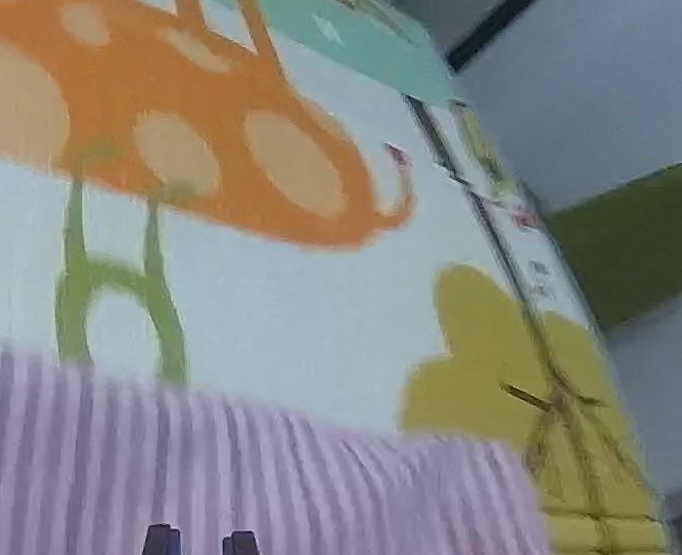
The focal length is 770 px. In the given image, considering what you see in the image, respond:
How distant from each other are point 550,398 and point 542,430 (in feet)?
0.115

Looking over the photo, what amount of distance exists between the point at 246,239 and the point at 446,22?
173.6 centimetres

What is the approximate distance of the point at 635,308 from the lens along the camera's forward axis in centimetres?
147.2

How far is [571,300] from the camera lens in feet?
2.020

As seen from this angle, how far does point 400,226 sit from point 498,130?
144.4cm

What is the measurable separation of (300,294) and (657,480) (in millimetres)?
1395

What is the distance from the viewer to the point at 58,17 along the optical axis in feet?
1.183

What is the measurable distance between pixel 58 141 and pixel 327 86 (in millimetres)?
276

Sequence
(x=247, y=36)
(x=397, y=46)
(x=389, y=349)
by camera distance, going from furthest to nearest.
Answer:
(x=397, y=46) > (x=247, y=36) > (x=389, y=349)

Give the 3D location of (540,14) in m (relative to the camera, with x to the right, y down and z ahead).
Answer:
(0.505, -0.644, 1.773)

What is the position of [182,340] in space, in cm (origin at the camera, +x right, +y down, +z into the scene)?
(-6.0, 2.4, 28.6)

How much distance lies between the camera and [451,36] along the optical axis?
1.908 metres

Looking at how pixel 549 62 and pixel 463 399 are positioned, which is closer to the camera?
pixel 463 399

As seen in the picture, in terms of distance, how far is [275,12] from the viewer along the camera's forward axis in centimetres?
57.6

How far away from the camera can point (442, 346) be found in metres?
0.415

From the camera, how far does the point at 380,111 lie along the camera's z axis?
584mm

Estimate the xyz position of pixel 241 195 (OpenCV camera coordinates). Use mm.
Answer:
(-47, -40, 368)

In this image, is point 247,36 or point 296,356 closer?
point 296,356

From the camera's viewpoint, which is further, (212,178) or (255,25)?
(255,25)

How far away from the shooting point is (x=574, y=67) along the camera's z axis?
1.700m

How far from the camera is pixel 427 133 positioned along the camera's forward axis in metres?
0.629

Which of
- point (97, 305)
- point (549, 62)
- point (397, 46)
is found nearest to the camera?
point (97, 305)

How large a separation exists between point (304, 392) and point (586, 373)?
306mm
